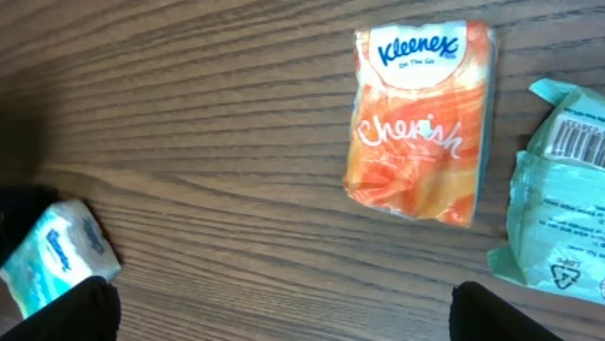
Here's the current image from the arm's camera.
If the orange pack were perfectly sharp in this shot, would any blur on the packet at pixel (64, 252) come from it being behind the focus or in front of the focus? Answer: Behind the focus.
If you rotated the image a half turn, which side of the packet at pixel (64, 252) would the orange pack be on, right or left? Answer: Left.
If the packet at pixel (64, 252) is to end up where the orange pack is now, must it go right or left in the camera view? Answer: Right.
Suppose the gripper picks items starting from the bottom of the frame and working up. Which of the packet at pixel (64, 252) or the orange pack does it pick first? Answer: The packet.
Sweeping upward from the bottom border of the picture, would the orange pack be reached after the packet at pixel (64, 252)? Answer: Yes.
